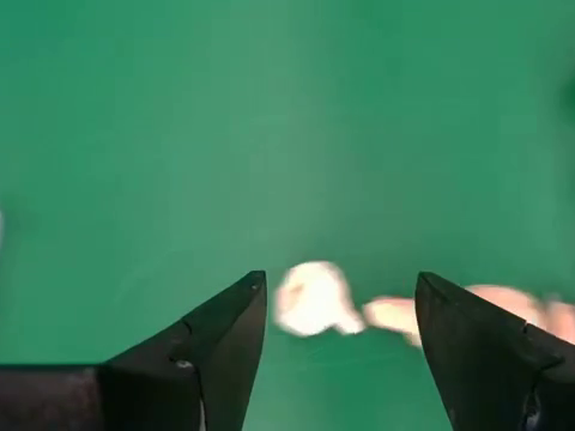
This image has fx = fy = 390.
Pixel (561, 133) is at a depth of 20 centimetres.
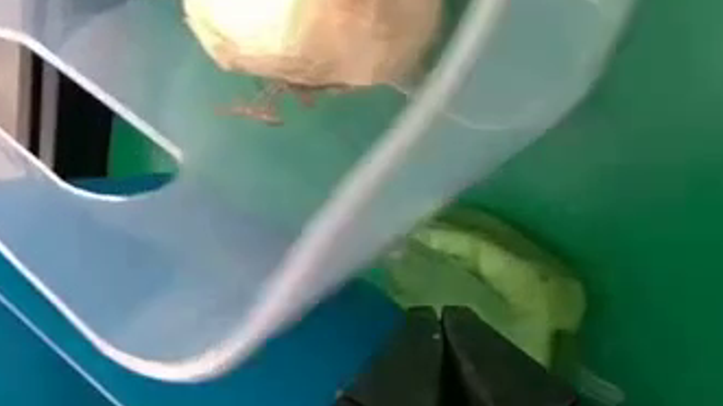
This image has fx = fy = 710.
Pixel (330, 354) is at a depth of 13 centimetres.
